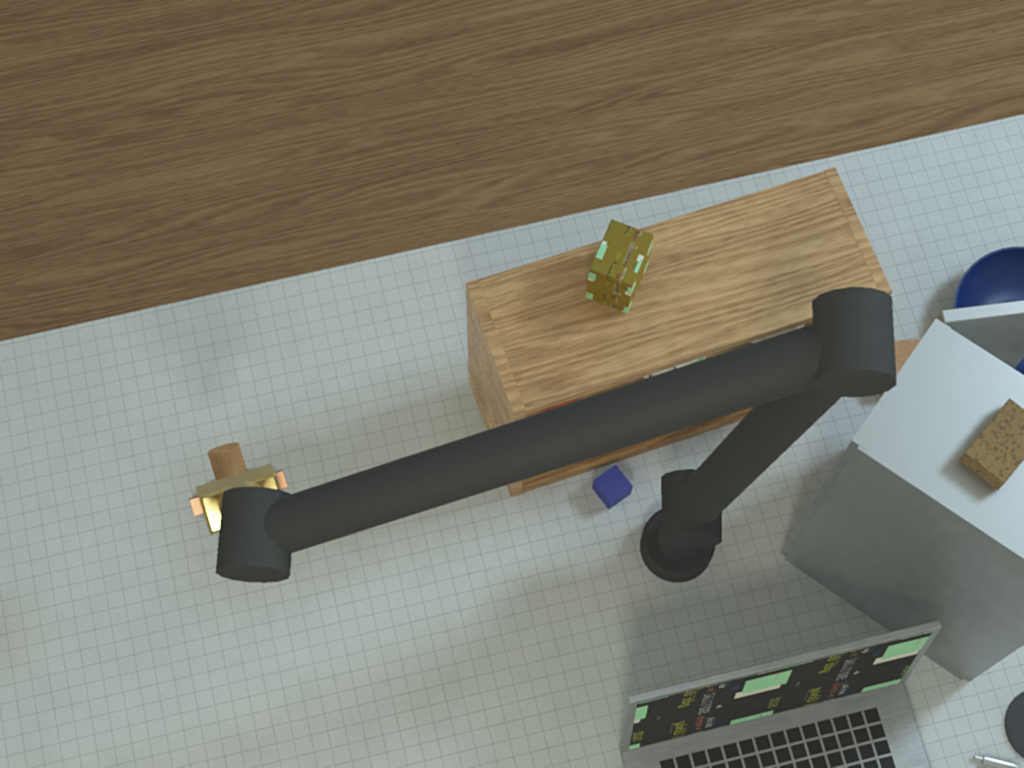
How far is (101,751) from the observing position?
1.984 meters

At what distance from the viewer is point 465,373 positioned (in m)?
2.149

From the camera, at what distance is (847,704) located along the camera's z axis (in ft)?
6.563

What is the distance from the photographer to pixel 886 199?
7.344 feet

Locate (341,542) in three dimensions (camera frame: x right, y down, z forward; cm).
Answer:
(-20.6, 19.2, 207.2)

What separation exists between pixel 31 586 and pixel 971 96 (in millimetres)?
2112

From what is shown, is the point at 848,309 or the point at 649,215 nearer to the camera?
the point at 848,309

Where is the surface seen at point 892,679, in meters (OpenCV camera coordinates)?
(0.439, 0.341, 1.978)

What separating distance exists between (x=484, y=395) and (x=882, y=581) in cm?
50.4

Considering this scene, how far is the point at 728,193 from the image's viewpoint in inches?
88.14

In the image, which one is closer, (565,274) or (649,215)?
(565,274)

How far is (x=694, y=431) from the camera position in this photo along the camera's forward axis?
2.112 meters

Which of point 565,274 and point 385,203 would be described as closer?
point 565,274

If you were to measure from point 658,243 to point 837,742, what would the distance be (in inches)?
24.37

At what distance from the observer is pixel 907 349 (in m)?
2.127

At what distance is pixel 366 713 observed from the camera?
2.002 metres

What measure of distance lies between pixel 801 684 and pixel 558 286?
0.516 metres
